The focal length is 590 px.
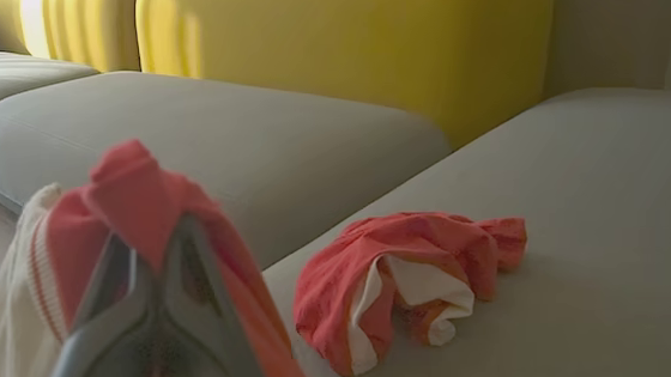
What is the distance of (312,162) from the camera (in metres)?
0.989

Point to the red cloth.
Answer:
(128, 196)

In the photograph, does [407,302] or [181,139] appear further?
[181,139]

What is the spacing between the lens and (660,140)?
1007mm

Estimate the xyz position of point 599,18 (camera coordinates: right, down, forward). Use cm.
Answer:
(52.4, -35.1, 134.9)

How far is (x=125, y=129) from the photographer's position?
1.152 meters

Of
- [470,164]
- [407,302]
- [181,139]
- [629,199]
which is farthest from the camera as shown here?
[181,139]

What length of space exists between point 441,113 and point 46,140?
86.8 centimetres

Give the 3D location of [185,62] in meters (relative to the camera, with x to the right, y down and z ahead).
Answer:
(-0.449, -0.382, 1.717)

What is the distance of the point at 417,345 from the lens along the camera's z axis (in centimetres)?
55.6

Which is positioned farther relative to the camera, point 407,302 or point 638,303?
point 638,303

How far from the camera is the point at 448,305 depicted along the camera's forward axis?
0.549 metres

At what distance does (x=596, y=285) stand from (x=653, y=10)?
88.1 centimetres

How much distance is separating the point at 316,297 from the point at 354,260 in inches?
2.10

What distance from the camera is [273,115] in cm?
117.8

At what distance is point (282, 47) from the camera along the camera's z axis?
4.826 ft

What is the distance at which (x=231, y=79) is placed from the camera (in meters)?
1.606

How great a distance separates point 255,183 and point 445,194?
10.91 inches
